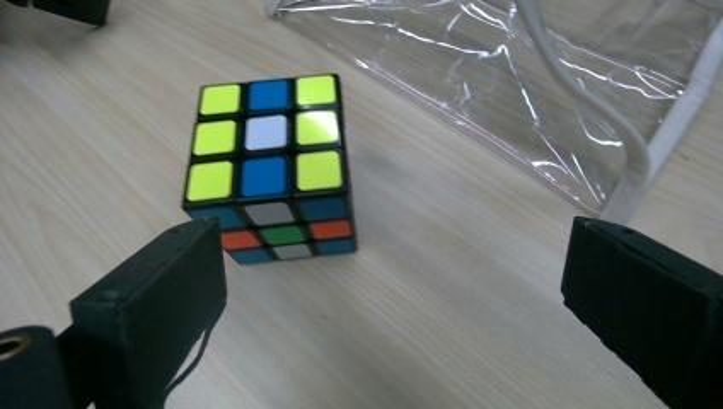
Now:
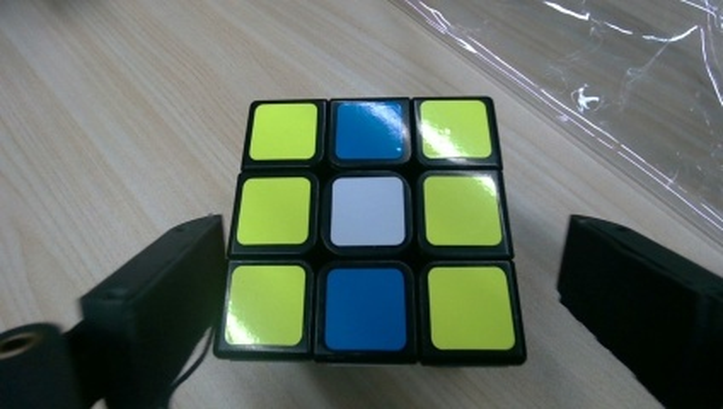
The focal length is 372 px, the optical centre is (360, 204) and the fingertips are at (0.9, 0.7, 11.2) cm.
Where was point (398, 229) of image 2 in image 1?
[282, 139]
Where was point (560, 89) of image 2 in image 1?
[431, 90]
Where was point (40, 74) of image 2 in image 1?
[46, 102]
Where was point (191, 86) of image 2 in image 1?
[164, 102]
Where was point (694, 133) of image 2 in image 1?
[515, 109]
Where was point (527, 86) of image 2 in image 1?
[407, 89]
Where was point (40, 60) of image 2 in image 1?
[45, 93]
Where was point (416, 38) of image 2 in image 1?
[325, 61]
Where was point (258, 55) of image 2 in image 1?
[213, 79]
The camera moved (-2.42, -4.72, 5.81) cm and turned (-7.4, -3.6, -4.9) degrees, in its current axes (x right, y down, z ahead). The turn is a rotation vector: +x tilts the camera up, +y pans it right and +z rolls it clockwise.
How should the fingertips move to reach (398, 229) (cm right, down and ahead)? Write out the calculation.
In image 1: (282, 139)
Lens distortion: small
Corrected for the turn = (282, 139) rotated by (7.4, 3.6, 4.9) degrees = (312, 83)
Parallax in y = 83 - 229 = -146 px
Pixels from centre = 83 - 204 = -121 px
Depth = (focal length * move down - pixels from centre * move ahead) / parallax = (372 * (-4.72) - (-121) * 5.81) / (-146) = (-1755.84 - (-703.01)) / (-146) = -1052.83 / (-146) = 7.2 cm
Right of the camera = (x - centre x) * depth / focal length = (398 - 360) * 7.2 / 372 = 0.7 cm
Down from the camera = (y - centre y) * depth / focal length = (229 - 204) * 7.2 / 372 = 0.5 cm
From the fingertips = (right, down, depth) - fingertips = (0.7, 0.5, 7.2) - (0.9, 0.7, 11.2) = (-0.2, -0.2, -4.0) cm
Is that point where the fingertips would close? maybe
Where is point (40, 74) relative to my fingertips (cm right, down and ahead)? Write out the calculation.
In image 1: (46, 102)
Lens distortion: small
Corrected for the turn = (46, 102) rotated by (7.4, 3.6, 4.9) degrees = (82, 29)
Parallax in y = 29 - 74 = -45 px
Pixels from centre = 29 - 204 = -175 px
Depth = (focal length * move down - pixels from centre * move ahead) / parallax = (372 * (-4.72) - (-175) * 5.81) / (-45) = (-1755.84 - (-1016.75)) / (-45) = -739.09 / (-45) = 16.4 cm
Right of the camera ≈ -14.3 cm
Down from the camera ≈ -5.8 cm
From the fingertips = (right, down, depth) - fingertips = (-14.3, -5.8, 16.4) - (0.9, 0.7, 11.2) = (-15.2, -6.5, 5.2) cm
Is that point where the fingertips would close? no
